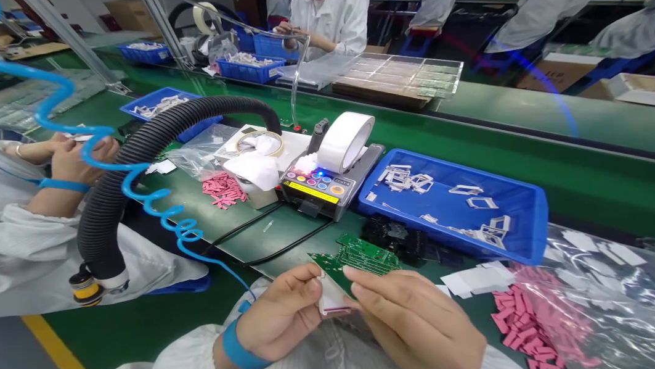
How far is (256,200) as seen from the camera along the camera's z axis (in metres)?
0.33

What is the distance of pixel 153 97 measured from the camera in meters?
0.50

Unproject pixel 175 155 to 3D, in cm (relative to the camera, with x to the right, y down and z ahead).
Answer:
(-38.1, -9.5, 41.8)

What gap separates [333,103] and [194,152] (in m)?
0.60

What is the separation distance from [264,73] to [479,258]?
0.93 m

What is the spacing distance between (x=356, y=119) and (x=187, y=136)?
1.592 feet

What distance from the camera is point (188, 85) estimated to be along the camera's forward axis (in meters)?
0.87

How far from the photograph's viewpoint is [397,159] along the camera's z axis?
1.432 ft

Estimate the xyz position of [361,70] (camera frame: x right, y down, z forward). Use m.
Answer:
(0.123, -0.572, 0.755)

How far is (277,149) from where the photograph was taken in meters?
0.32

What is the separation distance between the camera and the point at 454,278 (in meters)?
0.34

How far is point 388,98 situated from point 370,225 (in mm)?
568

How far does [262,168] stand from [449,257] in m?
0.36

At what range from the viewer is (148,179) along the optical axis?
39.4 centimetres

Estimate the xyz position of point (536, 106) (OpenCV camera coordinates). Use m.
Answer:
(0.634, -0.320, 0.727)

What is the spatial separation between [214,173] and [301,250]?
28.7cm

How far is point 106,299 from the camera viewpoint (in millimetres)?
410

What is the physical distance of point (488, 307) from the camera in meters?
0.32
